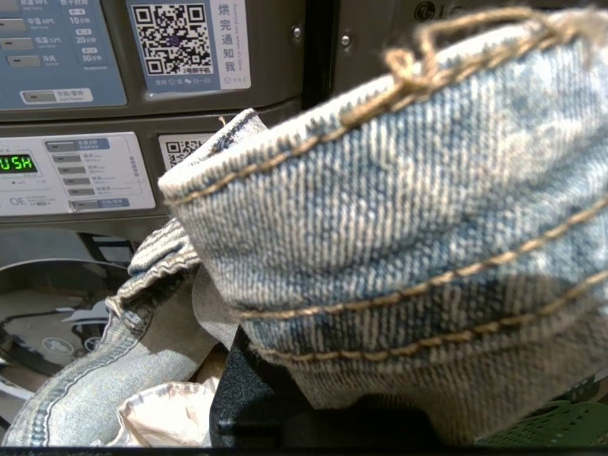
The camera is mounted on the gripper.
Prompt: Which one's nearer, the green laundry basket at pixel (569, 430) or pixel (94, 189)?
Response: pixel (94, 189)

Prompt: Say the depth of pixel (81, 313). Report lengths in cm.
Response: roughly 63.7 cm

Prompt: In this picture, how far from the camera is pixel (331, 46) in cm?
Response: roughly 39.7 cm

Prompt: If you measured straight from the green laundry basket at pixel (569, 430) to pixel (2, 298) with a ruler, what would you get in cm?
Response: roughly 121.2 cm

